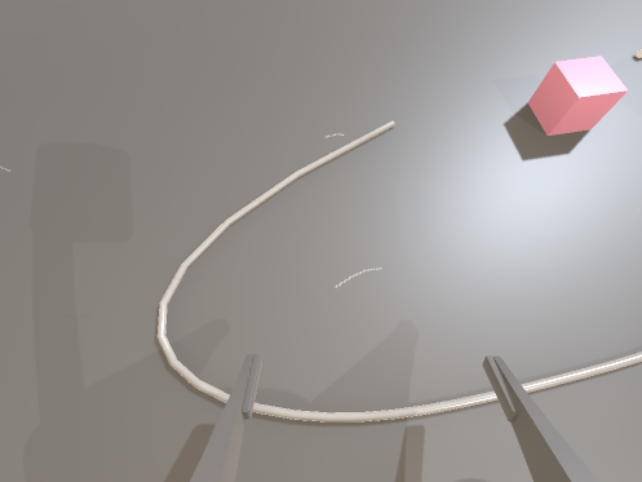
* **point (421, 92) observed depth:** 7.8 in
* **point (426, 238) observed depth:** 6.2 in
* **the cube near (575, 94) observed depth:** 6.4 in
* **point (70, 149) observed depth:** 7.2 in
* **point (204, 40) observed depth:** 8.7 in
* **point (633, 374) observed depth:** 5.1 in
